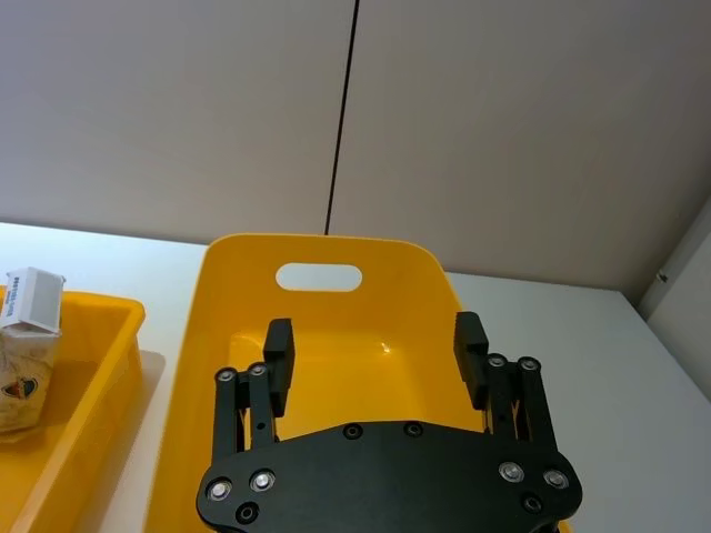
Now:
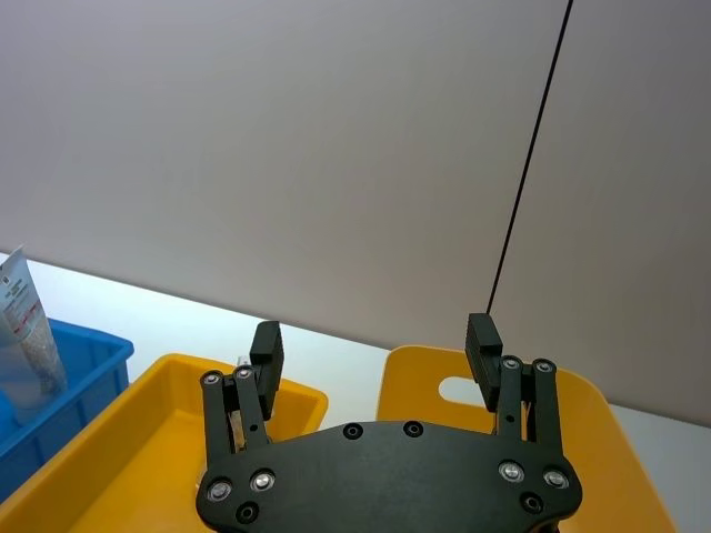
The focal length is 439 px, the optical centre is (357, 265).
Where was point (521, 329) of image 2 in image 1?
[367, 209]
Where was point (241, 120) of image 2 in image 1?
out of view
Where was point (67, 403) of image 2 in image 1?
out of view
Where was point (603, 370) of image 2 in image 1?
[447, 243]
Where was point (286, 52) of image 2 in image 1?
out of view
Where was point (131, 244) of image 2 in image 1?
out of view
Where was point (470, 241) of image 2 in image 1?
[303, 113]
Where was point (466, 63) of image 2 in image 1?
out of view
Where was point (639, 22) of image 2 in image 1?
out of view
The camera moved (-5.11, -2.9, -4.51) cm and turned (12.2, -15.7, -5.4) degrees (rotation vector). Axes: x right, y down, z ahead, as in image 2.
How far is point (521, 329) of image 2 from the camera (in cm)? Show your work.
In image 1: (367, 209)
Lens distortion: small
Without the rotation = (367, 209) rotated by (-12.2, 15.7, 5.4) degrees = (492, 310)
Shift in x = 492 - 521 = -29 px
Pixels from centre = 492 - 357 = 135 px
Depth = (focal length * move right - pixels from centre * move ahead) / shift = (439 * (-5.11) - 135 * (-4.51)) / (-29) = (-2243.29 - (-608.85)) / (-29) = -1634.44 / (-29) = 56.4 cm
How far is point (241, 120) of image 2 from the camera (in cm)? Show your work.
In image 1: out of view, so can't triangulate
Depth by eye ≈ 52.1 cm
